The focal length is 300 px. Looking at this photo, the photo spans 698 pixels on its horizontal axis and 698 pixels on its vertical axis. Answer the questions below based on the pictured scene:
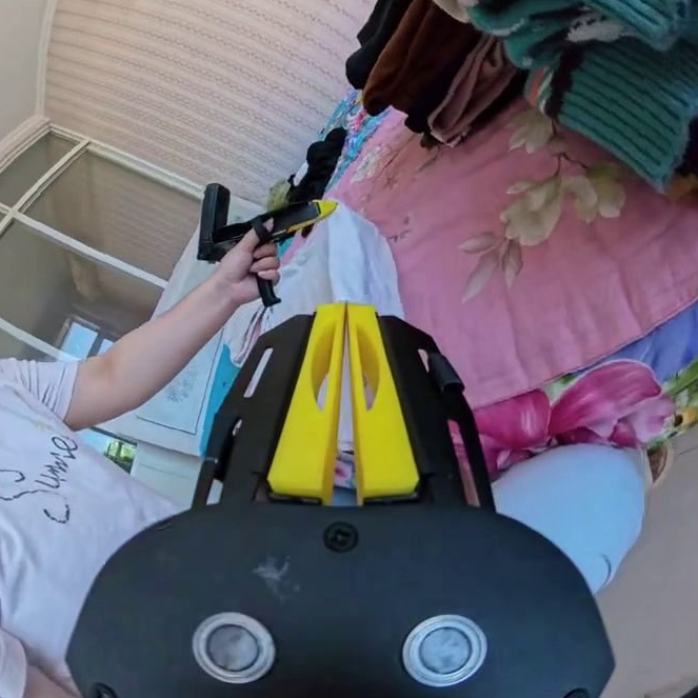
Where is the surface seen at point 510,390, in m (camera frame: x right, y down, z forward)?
(0.154, 0.043, 0.263)

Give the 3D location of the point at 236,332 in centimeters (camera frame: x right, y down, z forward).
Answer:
(-48.1, -6.4, 121.2)

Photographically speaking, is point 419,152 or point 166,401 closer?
point 419,152

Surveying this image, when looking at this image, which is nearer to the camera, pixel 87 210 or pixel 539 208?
pixel 539 208

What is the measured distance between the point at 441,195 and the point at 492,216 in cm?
12.8

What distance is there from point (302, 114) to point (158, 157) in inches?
48.31

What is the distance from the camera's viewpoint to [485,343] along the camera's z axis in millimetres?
287

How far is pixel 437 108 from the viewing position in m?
0.345

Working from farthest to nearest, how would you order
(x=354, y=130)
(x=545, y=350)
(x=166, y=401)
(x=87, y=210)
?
(x=87, y=210) > (x=166, y=401) > (x=354, y=130) > (x=545, y=350)

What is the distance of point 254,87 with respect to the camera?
1.372 m

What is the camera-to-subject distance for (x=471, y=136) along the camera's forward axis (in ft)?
1.227

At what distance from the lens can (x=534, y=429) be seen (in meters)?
0.240

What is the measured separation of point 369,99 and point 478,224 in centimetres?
27.2

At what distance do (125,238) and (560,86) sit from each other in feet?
11.189

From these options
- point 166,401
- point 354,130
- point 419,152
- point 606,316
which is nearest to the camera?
point 606,316

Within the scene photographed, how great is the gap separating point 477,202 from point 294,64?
73.02 inches

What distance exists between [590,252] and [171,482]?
198.8 centimetres

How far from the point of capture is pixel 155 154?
67.01 inches

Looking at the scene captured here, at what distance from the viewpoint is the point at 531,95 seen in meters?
0.165

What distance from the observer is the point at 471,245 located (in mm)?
329

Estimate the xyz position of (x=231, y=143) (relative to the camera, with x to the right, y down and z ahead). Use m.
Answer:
(-0.876, -1.477, 1.732)

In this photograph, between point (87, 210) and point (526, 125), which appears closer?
point (526, 125)

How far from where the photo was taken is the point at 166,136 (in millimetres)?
1588
